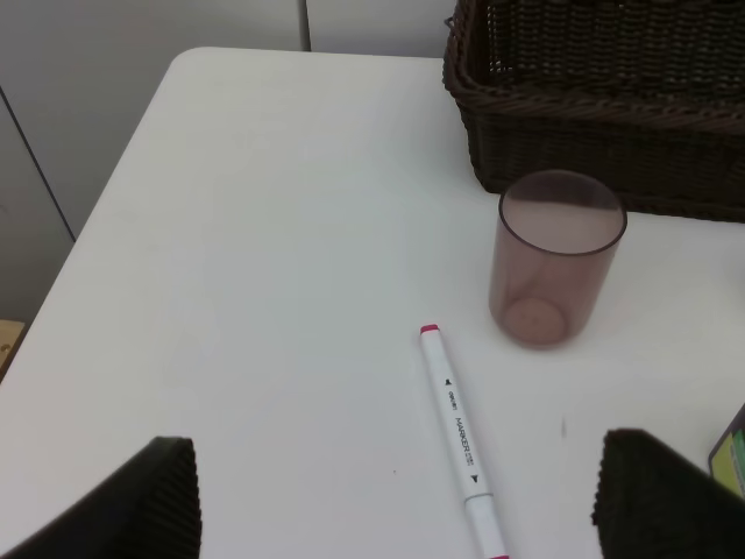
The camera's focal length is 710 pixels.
Query: To slide the cup to the nearest side edge of the photo, which way should it move, left or right?
Result: right
Query: If the cup were shoved to the right across the picture, would it head toward the edge or the middle?
Result: the edge
